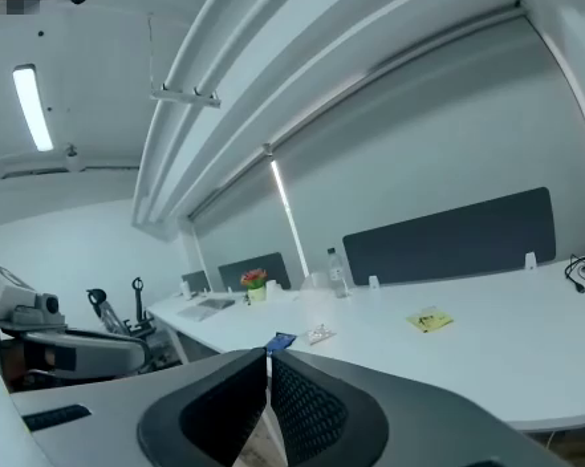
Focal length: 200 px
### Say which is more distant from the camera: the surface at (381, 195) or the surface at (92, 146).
the surface at (92, 146)

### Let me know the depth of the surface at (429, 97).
about 30.9 inches

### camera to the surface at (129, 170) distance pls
about 113.5 inches

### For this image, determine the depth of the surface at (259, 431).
about 34.1 inches

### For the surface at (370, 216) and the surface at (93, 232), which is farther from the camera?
the surface at (93, 232)

